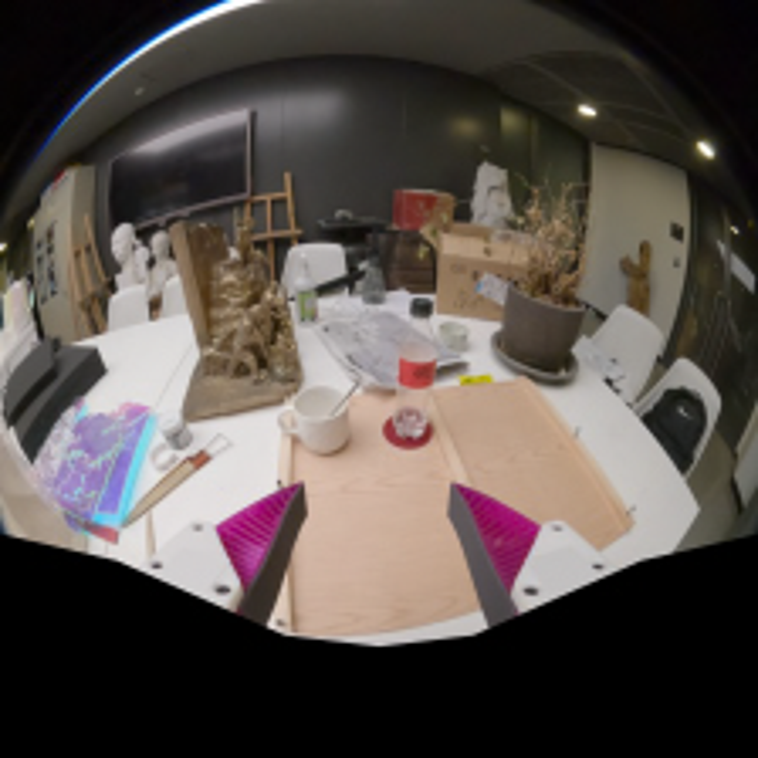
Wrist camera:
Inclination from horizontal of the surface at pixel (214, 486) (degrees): 0
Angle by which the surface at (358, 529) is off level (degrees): 1
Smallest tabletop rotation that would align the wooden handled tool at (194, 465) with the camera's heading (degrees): 37
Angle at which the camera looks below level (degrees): 36
